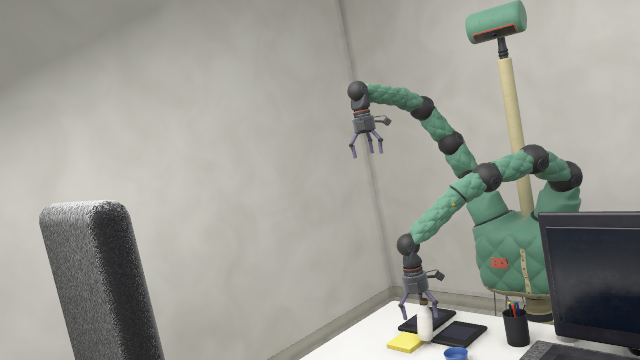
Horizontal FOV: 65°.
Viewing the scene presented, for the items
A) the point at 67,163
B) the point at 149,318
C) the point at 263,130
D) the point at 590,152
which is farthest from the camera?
the point at 263,130

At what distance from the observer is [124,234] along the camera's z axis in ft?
4.28

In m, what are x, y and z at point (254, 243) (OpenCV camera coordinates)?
(-0.428, 0.415, 3.259)

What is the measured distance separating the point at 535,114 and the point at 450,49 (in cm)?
71.7

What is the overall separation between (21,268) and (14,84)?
2.852ft

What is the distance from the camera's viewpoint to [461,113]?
3.40m

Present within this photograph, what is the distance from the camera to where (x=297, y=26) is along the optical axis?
11.883 feet

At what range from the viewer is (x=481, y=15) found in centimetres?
186.3

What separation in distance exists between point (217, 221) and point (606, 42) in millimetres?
2433

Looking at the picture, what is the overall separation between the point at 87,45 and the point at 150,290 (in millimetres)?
1352

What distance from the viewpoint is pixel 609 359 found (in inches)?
52.26

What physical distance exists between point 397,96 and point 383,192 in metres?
2.15

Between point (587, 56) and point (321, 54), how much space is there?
70.98 inches

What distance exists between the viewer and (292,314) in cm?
344.6

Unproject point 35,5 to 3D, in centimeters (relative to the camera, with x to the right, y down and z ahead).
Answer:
(-139.3, -85.5, 244.1)

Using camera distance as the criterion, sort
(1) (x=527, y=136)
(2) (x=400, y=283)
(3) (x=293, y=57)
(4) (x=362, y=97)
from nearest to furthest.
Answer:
(4) (x=362, y=97), (1) (x=527, y=136), (3) (x=293, y=57), (2) (x=400, y=283)

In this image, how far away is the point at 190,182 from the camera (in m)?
2.96

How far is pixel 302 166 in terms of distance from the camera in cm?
358.2

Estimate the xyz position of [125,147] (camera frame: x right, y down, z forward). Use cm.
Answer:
(-105.7, -17.7, 270.9)

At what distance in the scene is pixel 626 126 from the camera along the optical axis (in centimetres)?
272.0

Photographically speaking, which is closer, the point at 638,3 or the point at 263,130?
the point at 638,3

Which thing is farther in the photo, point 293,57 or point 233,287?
point 293,57
